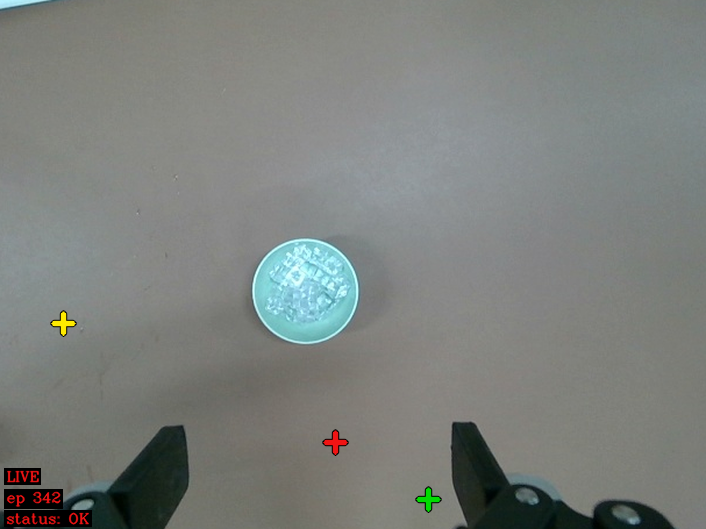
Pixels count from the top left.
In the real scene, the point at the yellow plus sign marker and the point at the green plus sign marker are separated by 57 cm, point to point.
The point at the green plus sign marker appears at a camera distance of 65 cm.
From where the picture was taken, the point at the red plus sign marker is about 64 cm away.
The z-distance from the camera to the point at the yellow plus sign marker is 62 cm.
